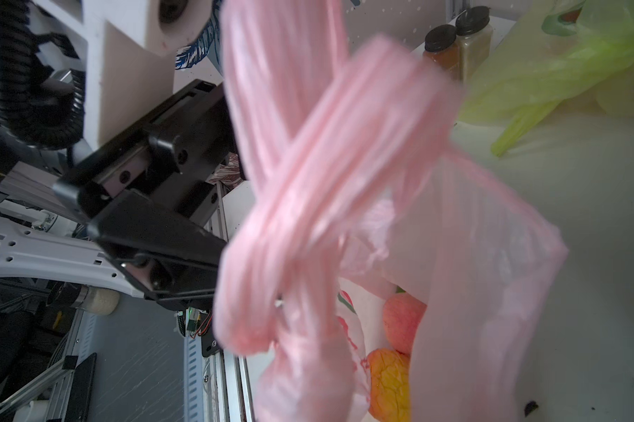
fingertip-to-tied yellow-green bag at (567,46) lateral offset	25.5 centimetres to the right
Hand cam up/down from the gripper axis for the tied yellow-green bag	up
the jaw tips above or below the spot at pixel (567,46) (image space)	below
